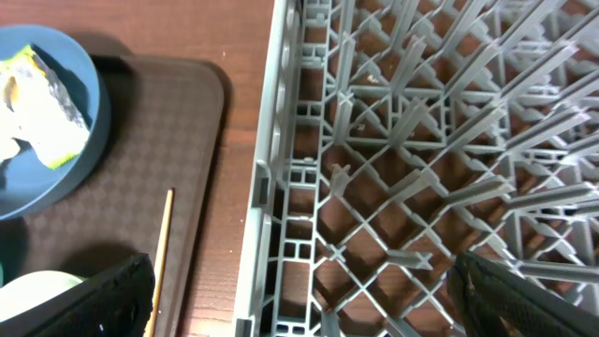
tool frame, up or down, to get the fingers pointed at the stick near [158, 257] Down
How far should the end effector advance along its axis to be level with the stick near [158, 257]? 15.0 cm
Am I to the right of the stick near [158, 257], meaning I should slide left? Yes
